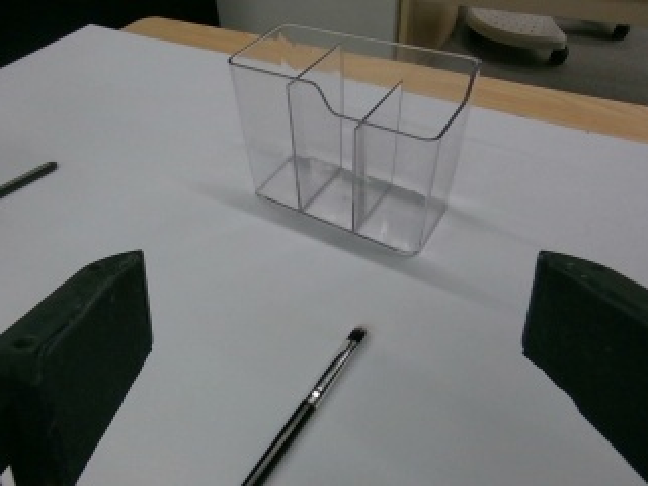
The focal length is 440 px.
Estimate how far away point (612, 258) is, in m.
0.26
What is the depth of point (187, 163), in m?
0.36
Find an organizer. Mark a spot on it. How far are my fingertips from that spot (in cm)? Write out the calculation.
Where the fingertips would meet: pixel (331, 268), depth ≈ 11.2 cm
Organizer: pixel (353, 102), depth ≈ 28.3 cm
Forward = object depth - fingertip depth = 28.3 - 11.2 = 17.1 cm
Right of the fingertips ≈ 2.7 cm
Down from the fingertips ≈ -9.7 cm
Straight-line distance = √(forward² + right² + down²) = √(17.1² + 2.7² + (-9.7)²) = 19.8 cm
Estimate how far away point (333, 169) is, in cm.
25.9
